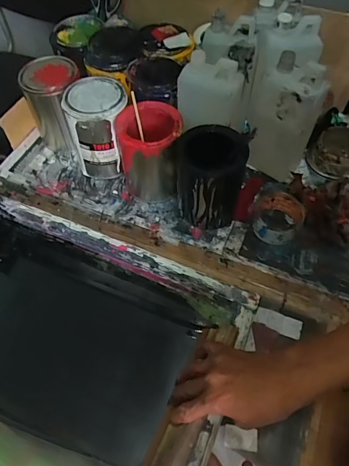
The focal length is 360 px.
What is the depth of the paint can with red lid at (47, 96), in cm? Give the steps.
Opposite edges: (57, 55), (50, 149)
True span ≈ 18.5 cm
Span in pixels = √((57 − 50)² + (149 − 55)²) = 94 px
Distance from the camera = focal length × true span / span in pixels = 360 × 18.5 / 94 = 70.9 cm
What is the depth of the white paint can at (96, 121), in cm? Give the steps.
Opposite edges: (98, 76), (87, 176)
True span ≈ 18.7 cm
Span in pixels = √((98 − 87)² + (176 − 76)²) = 101 px
Distance from the camera = focal length × true span / span in pixels = 360 × 18.7 / 101 = 66.7 cm
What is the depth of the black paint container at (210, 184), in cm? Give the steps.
Opposite edges: (210, 125), (210, 230)
True span ≈ 17.9 cm
Span in pixels = 230 − 125 = 105 px
Distance from the camera = focal length × true span / span in pixels = 360 × 17.9 / 105 = 61.4 cm
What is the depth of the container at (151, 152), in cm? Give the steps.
Opposite edges: (148, 101), (148, 202)
True span ≈ 18.2 cm
Span in pixels = 202 − 101 = 101 px
Distance from the camera = focal length × true span / span in pixels = 360 × 18.2 / 101 = 64.9 cm
